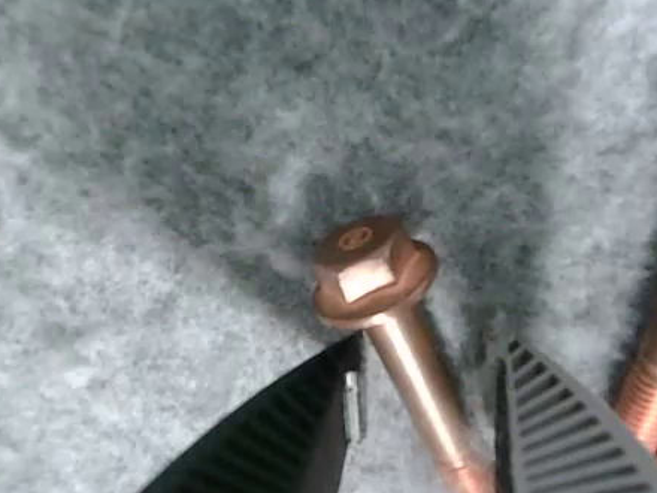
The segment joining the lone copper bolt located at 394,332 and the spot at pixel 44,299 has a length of 6.2 cm.
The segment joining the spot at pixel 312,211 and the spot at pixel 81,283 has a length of 4.3 cm.
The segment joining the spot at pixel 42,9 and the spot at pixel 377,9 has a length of 4.7 cm.
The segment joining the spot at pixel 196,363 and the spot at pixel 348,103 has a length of 5.6 cm.
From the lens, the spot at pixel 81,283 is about 12.0 cm away.
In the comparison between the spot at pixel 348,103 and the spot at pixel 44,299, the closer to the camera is the spot at pixel 348,103.
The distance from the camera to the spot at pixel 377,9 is 9.4 cm.
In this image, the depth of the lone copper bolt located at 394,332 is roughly 10.9 cm.
